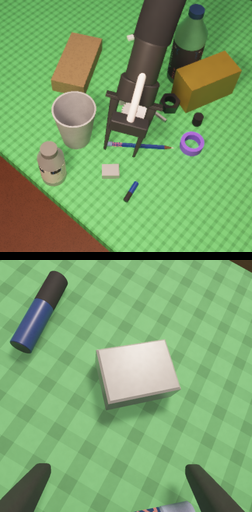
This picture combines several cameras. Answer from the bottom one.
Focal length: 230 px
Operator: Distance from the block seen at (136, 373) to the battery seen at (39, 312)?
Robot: Around 55 millimeters.
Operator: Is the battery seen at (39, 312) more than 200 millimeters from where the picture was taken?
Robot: No.
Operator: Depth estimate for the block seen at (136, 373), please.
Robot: Around 99 millimeters.
